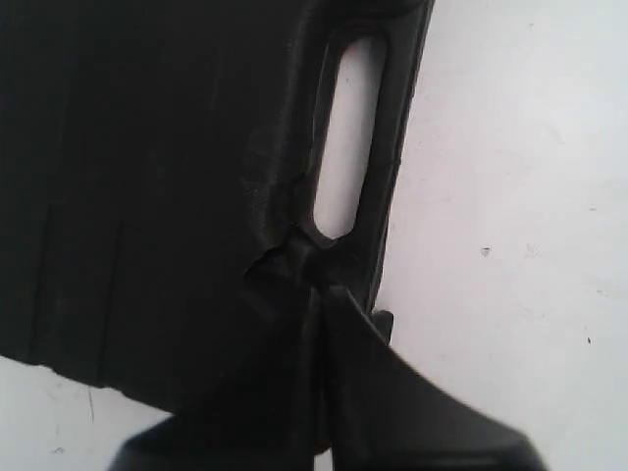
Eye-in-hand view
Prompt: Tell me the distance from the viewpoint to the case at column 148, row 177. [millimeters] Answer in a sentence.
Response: The depth of the case at column 148, row 177 is 212 millimeters.

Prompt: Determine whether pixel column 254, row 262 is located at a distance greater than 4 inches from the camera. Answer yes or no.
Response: yes

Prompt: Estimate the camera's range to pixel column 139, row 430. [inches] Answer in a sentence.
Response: Pixel column 139, row 430 appears at a camera distance of 11.3 inches.

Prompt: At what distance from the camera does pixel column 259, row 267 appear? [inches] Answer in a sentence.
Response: The z-distance from the camera to pixel column 259, row 267 is 8.2 inches.

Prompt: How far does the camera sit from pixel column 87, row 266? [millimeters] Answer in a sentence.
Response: Seen from the camera, pixel column 87, row 266 lies at a depth of 223 millimeters.

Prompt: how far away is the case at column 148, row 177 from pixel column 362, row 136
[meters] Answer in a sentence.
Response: The real-world distance between pixel column 362, row 136 and the case at column 148, row 177 is approximately 0.106 meters.

